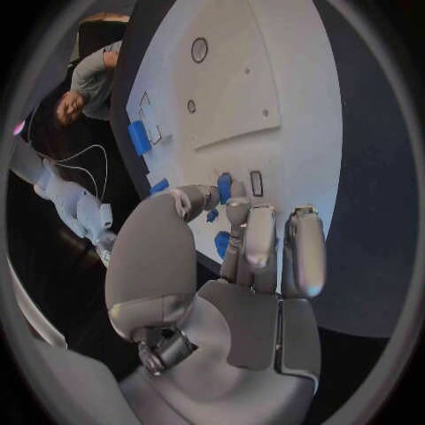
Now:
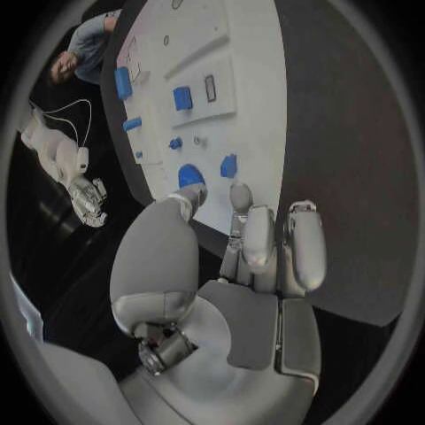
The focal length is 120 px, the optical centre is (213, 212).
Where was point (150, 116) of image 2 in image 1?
[178, 181]
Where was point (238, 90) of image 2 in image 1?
[287, 189]
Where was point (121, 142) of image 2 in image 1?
[143, 187]
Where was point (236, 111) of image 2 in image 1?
[283, 206]
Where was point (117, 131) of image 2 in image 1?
[137, 176]
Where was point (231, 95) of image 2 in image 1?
[280, 196]
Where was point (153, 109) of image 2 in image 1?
[182, 176]
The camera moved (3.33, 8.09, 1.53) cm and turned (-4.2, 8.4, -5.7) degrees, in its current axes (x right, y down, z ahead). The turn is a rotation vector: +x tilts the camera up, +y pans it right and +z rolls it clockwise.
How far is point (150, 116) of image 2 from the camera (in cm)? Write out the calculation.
Match in image 1: (178, 181)
Lens distortion: too large to triangulate
Depth by eye ≈ 18.6 cm
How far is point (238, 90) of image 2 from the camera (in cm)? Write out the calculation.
Match in image 1: (287, 189)
Lens distortion: too large to triangulate
Depth by eye ≈ 9.8 cm
